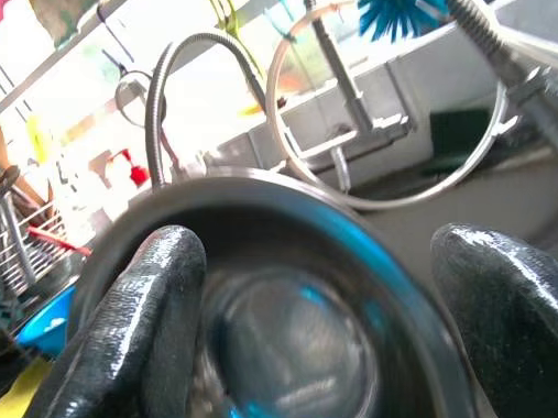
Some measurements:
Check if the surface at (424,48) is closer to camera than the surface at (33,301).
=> Yep.
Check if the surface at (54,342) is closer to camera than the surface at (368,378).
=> Nope.
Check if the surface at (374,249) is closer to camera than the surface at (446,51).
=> Yep.
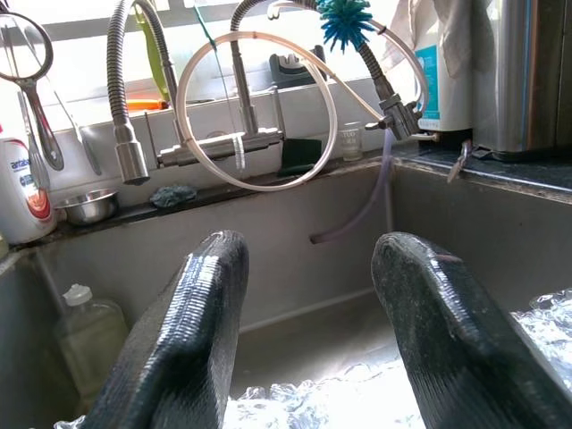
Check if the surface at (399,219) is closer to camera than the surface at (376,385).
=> Nope.
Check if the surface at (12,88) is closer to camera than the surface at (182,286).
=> Nope.
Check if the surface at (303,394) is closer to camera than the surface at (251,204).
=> Yep.
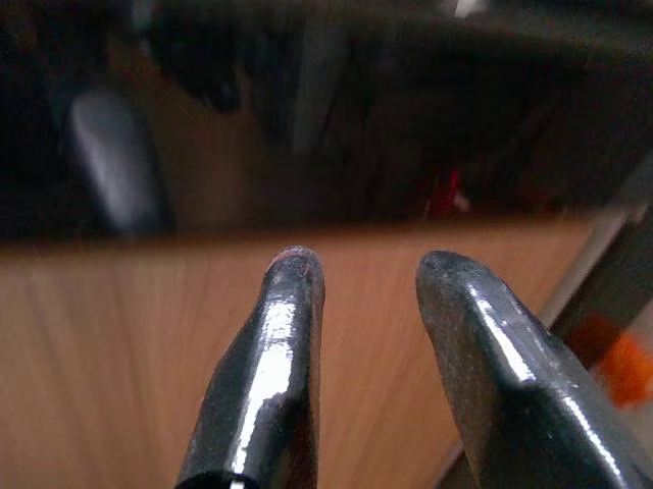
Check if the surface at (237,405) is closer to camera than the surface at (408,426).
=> Yep.
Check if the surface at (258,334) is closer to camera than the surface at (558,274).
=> Yep.
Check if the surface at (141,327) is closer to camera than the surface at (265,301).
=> Nope.
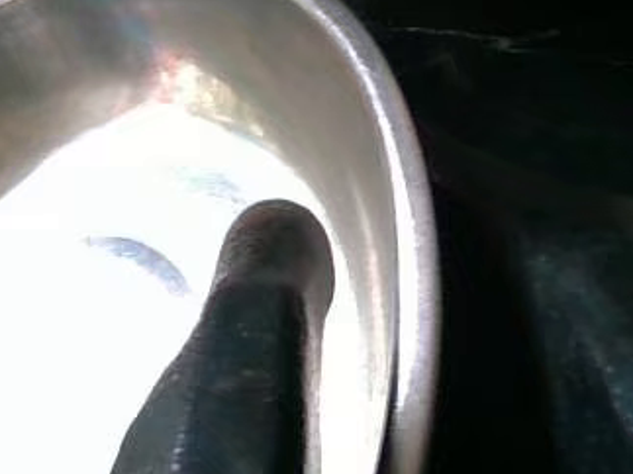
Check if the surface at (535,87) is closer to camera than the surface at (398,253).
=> Nope.
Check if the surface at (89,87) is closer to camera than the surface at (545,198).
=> Nope.
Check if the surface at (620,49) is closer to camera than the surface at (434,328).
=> Nope.
